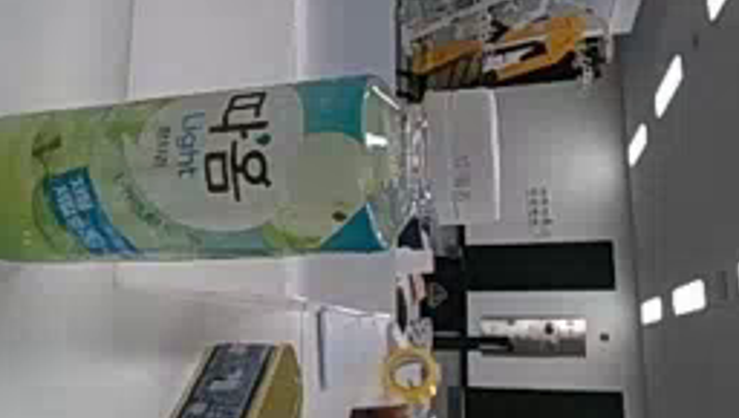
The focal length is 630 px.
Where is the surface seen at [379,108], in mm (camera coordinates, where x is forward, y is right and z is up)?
(177, 2, 28)

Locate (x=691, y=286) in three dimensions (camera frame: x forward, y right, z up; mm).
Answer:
(6186, 3044, -745)

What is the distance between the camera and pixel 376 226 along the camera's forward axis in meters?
0.179

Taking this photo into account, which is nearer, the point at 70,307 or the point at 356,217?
the point at 356,217

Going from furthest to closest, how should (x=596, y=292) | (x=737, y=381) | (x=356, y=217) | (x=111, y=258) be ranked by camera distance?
(x=596, y=292), (x=737, y=381), (x=111, y=258), (x=356, y=217)

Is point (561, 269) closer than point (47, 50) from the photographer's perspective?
No

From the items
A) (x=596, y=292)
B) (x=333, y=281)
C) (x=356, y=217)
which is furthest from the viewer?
(x=596, y=292)

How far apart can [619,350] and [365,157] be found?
861.5cm

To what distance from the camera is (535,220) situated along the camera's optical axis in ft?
27.818

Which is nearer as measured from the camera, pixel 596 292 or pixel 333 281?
pixel 333 281

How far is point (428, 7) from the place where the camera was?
15.170 feet

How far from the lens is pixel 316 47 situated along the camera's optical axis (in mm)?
585

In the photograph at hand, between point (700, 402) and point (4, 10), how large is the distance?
6913mm

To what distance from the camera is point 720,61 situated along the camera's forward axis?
217.06 inches

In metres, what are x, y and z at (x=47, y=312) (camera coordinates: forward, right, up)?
(0.241, -0.130, -0.042)

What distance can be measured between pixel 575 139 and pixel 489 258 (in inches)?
75.79

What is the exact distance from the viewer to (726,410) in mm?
5415

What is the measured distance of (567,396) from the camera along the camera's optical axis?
318.51 inches

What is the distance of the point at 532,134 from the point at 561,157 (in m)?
0.490

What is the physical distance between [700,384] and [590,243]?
256.5cm

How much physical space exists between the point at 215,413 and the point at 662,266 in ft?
24.912

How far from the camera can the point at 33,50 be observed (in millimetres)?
242

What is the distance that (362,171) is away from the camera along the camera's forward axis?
0.169m
